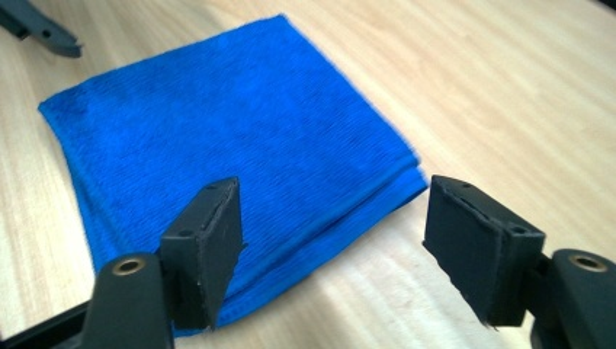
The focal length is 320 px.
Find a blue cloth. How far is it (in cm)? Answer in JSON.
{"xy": [238, 106], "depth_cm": 17.7}
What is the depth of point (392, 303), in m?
0.15
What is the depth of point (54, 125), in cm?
16.2
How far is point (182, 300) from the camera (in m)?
0.07
